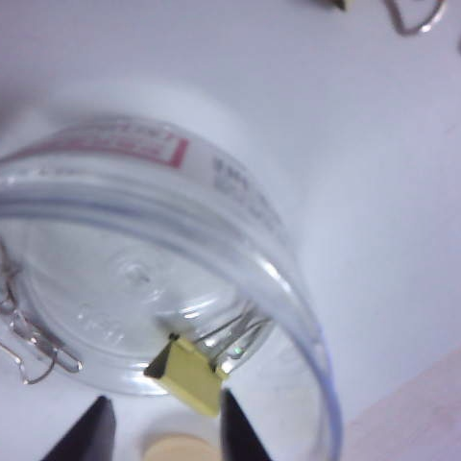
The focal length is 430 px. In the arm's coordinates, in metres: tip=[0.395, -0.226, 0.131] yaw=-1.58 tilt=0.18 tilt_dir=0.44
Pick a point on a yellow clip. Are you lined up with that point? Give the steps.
Yellow clip: pixel (187, 376)
Where the gripper would land: (193, 301)
Error right in the image ~ -0.001 m
Error up in the image ~ -0.021 m
Image right, in the arm's axes = (cos(yaw), sin(yaw)) = (cos(-1.58), sin(-1.58)) = (-0.009, -1.000)
Image up, in the arm's axes = (-sin(yaw), cos(yaw)) = (1.000, -0.009)
Move = error right * image right + error up * image up = -0.001 * (-0.009, -1.000) + (-0.021) * (1.000, -0.009) = (-0.021, 0.001) m
Goal = tip + move = (0.395, -0.226) + (-0.021, 0.001) = (0.374, -0.225) m
Distance to move = sqrt((-0.021)**2 + 0.001**2) = 0.021 m
Lined up (within 0.02 m)? 0.021 >= 0.02, so no
